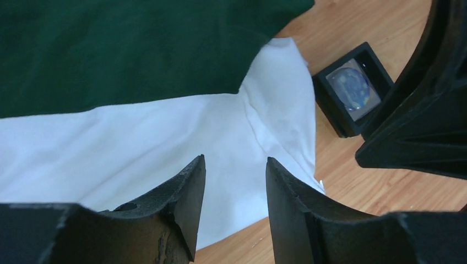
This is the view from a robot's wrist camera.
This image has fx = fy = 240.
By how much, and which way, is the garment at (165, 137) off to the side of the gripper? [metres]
left: 0.055 metres
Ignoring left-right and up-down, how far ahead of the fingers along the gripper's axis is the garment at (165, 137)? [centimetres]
3.3 centimetres
